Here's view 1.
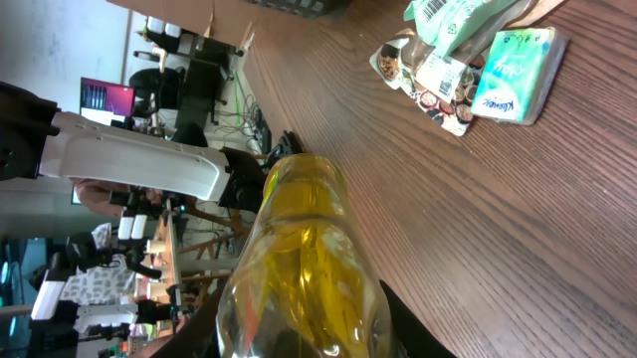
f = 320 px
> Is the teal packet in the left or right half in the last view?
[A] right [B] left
[A] right
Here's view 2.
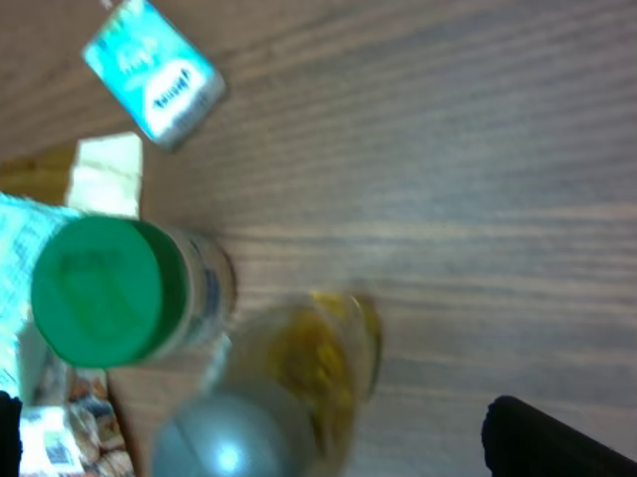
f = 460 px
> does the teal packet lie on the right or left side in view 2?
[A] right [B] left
[B] left
